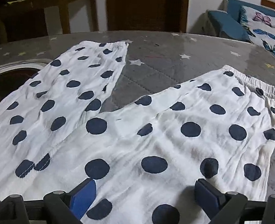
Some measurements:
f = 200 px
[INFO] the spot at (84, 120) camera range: 7.9 inches.
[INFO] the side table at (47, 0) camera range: 50.1 inches.
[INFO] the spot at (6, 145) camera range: 7.4 inches.
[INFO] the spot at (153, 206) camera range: 5.5 inches.
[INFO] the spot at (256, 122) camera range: 8.4 inches.
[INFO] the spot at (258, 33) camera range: 58.8 inches.
